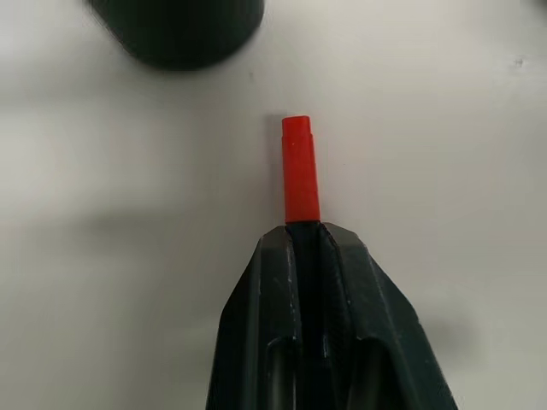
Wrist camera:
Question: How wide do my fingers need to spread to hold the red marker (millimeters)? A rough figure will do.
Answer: 10 millimeters

